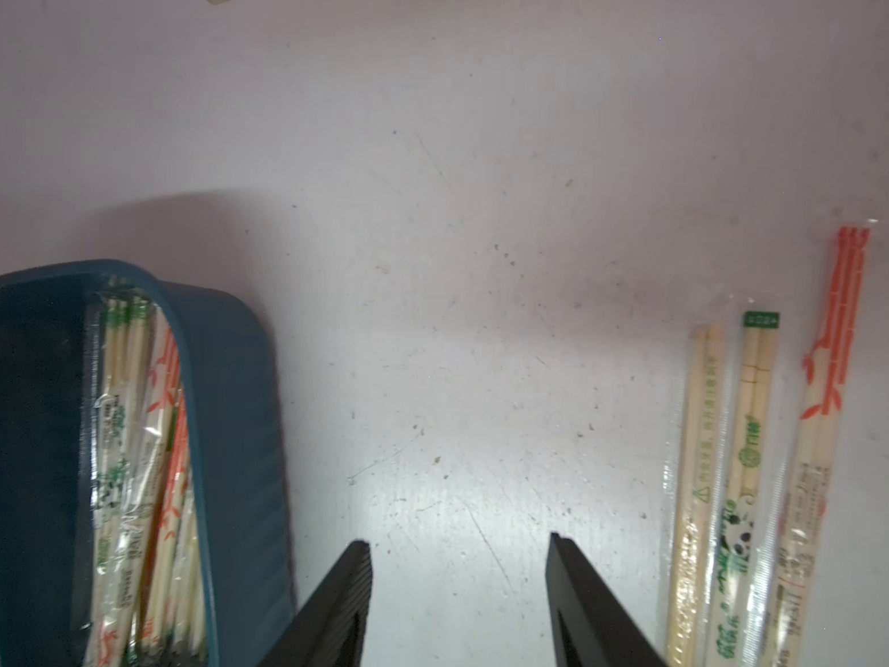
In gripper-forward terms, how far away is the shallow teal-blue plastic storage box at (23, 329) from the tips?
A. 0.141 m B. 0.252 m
A. 0.141 m
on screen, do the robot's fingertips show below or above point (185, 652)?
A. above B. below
A. above
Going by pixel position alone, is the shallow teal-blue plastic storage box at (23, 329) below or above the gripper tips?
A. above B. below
A. above
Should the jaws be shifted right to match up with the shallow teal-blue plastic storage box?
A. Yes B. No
B. No
